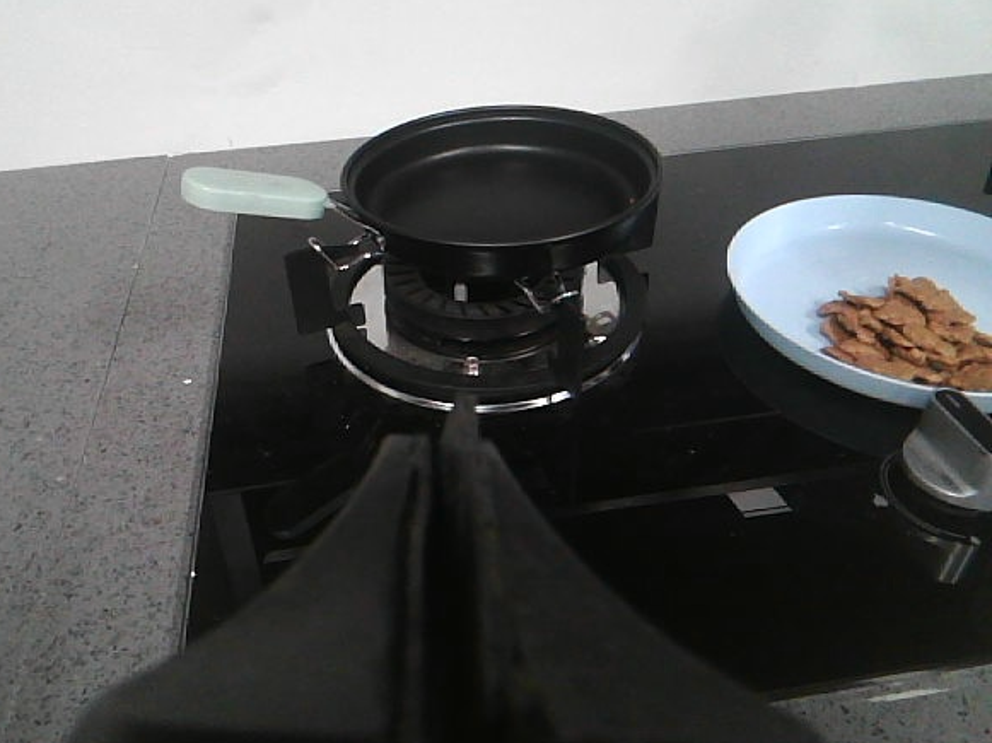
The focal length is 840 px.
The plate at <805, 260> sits 49 centimeters from the camera.
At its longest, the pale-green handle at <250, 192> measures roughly 6 centimeters.
